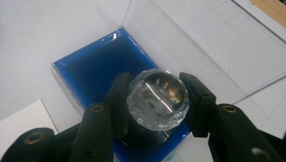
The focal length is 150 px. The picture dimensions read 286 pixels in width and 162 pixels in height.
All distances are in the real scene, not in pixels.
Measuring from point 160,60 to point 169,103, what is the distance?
4.01 inches

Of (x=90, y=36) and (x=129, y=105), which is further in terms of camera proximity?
(x=90, y=36)

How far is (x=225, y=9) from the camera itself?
0.23 m

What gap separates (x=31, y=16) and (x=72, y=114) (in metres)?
0.14

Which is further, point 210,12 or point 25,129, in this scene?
point 210,12

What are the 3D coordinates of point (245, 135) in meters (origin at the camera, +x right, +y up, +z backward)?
(0.040, -0.021, -0.056)

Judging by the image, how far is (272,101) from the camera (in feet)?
0.58

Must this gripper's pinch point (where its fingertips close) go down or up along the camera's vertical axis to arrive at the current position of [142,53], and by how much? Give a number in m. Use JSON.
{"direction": "up", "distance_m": 0.038}

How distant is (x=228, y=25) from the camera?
217 mm

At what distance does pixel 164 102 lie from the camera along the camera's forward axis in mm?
84

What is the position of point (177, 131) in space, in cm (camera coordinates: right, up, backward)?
(3.2, -4.5, -13.3)

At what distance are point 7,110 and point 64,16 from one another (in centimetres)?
12.4

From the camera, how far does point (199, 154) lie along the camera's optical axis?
0.14 m

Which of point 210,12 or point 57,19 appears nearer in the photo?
point 57,19

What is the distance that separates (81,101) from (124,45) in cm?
7.3

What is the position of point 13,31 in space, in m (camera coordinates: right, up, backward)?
(-0.148, 0.058, -0.167)

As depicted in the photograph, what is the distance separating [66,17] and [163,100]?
6.86 inches

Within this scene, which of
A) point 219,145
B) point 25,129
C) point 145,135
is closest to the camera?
point 219,145

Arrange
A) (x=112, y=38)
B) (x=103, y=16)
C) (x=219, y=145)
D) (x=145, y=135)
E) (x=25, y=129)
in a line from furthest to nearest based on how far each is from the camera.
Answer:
(x=103, y=16) > (x=112, y=38) > (x=25, y=129) > (x=145, y=135) > (x=219, y=145)

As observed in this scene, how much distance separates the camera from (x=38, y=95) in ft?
0.47

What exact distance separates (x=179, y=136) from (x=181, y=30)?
0.14m

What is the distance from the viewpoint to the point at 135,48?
16.1cm

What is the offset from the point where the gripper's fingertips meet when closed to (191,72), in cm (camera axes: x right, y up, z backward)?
(5.1, 1.9, -6.5)

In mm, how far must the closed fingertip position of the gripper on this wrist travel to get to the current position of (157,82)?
25

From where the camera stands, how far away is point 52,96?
14.5 centimetres

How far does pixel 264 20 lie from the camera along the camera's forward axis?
0.23 metres

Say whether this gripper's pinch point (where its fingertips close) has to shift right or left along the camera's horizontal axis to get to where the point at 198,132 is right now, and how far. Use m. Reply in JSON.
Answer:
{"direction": "right", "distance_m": 0.023}
